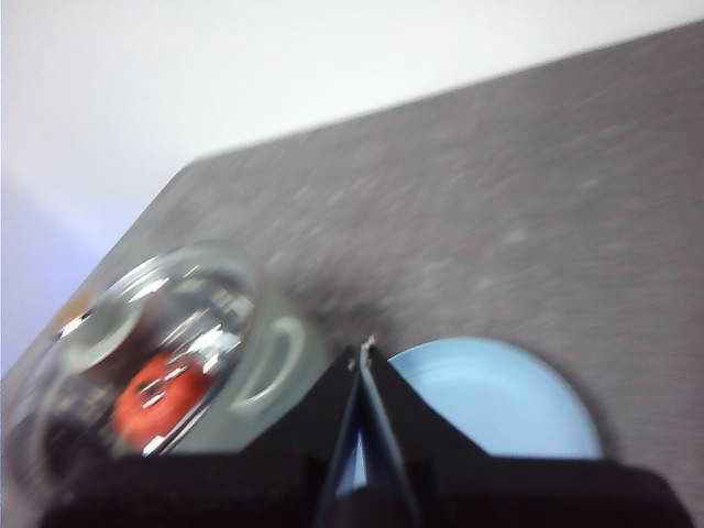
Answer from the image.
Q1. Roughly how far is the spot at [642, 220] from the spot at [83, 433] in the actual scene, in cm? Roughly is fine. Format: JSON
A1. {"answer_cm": 50}

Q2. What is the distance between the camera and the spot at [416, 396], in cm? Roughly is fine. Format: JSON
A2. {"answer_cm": 10}

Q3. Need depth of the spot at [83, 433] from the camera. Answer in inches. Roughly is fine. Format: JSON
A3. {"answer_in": 16}

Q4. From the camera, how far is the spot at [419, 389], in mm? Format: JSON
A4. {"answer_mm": 409}

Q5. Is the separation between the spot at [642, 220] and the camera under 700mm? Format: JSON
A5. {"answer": true}

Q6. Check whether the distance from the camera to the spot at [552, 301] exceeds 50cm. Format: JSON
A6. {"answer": false}

